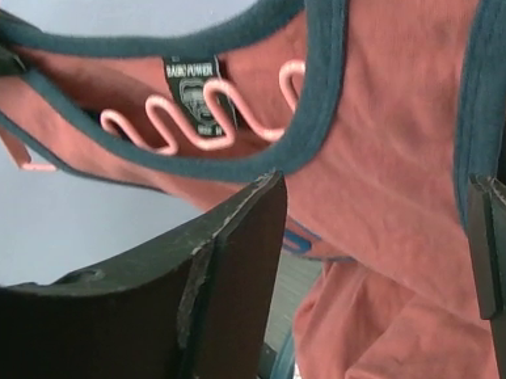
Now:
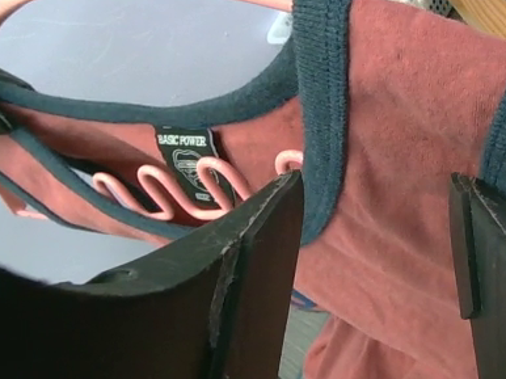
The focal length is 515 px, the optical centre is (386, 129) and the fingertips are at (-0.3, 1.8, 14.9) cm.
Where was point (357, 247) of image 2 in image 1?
[354, 159]
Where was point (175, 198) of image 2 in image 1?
[180, 129]
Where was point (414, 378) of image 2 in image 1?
[403, 322]
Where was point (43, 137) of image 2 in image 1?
[54, 78]
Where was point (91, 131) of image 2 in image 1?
[101, 70]
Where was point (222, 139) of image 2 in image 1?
[227, 67]
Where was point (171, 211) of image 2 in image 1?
[175, 145]
